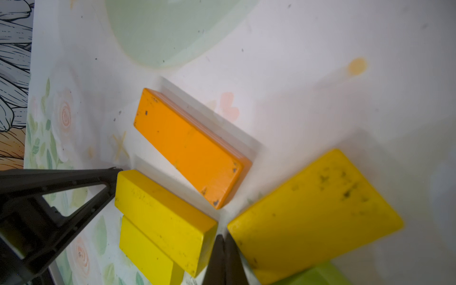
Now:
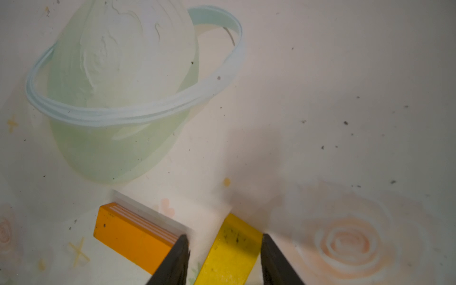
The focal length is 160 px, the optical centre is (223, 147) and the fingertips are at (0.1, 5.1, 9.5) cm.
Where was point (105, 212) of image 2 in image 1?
[148, 96]
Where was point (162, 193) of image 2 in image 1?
[224, 85]
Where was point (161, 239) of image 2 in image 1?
[215, 143]
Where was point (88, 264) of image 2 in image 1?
[128, 161]
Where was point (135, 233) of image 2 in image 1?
[181, 127]
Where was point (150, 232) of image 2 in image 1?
[201, 130]
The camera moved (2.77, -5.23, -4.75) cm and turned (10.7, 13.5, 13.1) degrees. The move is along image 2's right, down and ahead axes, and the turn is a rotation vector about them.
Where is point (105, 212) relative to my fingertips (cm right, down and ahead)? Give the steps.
Same point in image 1: (148, 96)
Lens distortion: small, but non-square pixels can throw off triangulation
Estimated depth: about 14.3 cm
Right of the camera: about -10.6 cm
Down from the camera: about 5.4 cm
From the fingertips = (right, down, depth) - fingertips = (-10.6, 5.4, 14.3) - (0.1, 5.1, 9.5) = (-10.7, 0.3, 4.8) cm
Is that point where the fingertips would close? no
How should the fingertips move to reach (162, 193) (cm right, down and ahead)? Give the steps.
Same point in image 1: (224, 85)
Lens distortion: small, but non-square pixels can throw off triangulation
Estimated depth: about 14.4 cm
Right of the camera: about -5.6 cm
Down from the camera: about 3.9 cm
From the fingertips = (right, down, depth) - fingertips = (-5.6, 3.9, 14.4) - (0.1, 5.1, 9.5) = (-5.7, -1.2, 4.9) cm
Is that point where the fingertips would close? no
